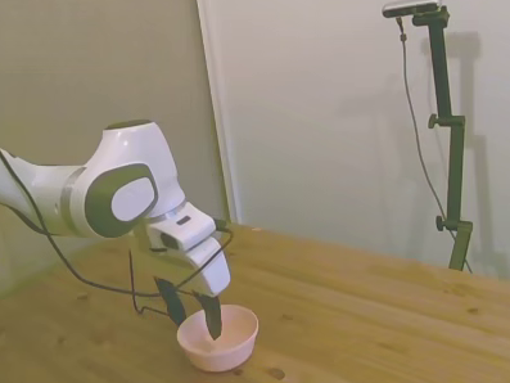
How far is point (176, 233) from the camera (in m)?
0.68
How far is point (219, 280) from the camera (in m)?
0.70
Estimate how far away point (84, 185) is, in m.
0.61
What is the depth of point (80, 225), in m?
0.62
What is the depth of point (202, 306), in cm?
74.7
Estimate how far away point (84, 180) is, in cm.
61.8
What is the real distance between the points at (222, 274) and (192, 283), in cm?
5.4
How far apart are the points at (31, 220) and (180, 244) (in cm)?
20.1
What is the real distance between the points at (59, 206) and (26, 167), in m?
0.07
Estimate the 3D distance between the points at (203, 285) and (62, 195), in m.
0.23
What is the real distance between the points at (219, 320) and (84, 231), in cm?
26.3
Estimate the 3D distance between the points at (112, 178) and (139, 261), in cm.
24.6
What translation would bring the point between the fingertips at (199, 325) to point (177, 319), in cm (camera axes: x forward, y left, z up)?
2.0, 3.8, 0.4
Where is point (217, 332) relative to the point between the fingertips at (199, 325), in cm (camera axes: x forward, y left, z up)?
-3.6, -3.1, 0.2
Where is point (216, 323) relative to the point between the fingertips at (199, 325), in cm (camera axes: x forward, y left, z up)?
-4.3, -3.0, 1.8
